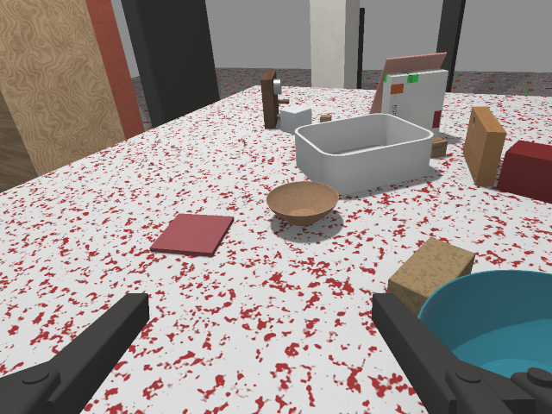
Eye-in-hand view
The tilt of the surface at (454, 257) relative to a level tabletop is 0°.
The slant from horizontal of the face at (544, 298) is 69°.
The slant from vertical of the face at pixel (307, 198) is 45°.
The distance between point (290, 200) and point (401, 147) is 17.6cm.
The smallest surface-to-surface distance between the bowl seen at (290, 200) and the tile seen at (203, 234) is 5.1cm.
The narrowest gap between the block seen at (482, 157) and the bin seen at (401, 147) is 5.9cm.
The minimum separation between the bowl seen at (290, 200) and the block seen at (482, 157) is 20.8cm.
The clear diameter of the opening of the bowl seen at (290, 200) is 8.9cm.
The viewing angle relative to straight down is 60°.
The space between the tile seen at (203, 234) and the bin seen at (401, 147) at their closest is 13.9cm.
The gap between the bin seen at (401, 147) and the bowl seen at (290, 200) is 2.8cm.
